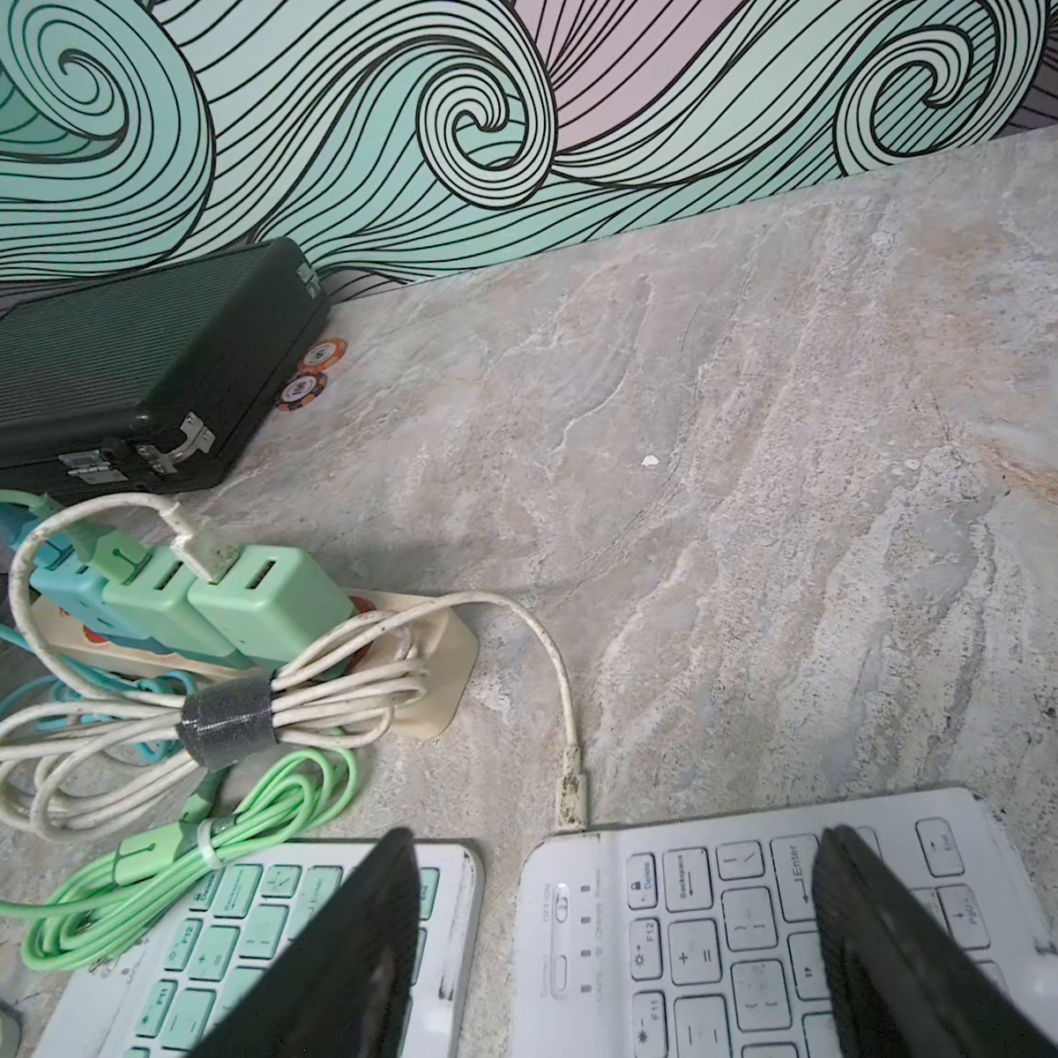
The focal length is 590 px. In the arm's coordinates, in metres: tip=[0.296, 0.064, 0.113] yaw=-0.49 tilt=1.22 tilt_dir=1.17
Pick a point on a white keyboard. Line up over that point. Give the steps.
White keyboard: at (750, 942)
Going straight down, the gripper lands at: (691, 977)
Gap right in the picture ≈ 0.019 m
Gap up in the picture ≈ 0.008 m
Picture right, in the arm's axes = (cos(yaw), sin(yaw)) = (cos(-0.49), sin(-0.49)) = (0.882, -0.471)
Picture up, in the arm's axes = (-sin(yaw), cos(yaw)) = (0.471, 0.882)
Move = gap right · picture right + gap up · picture up = 0.019 · (0.882, -0.471) + 0.008 · (0.471, 0.882) = (0.021, -0.002) m
Target = tip + move = (0.296, 0.064) + (0.021, -0.002) = (0.317, 0.062) m
Length of the move = √(0.021² + (-0.002)²) = 0.021 m
Lined up already (within 0.02 m)? 0.021 ≥ 0.02, so no
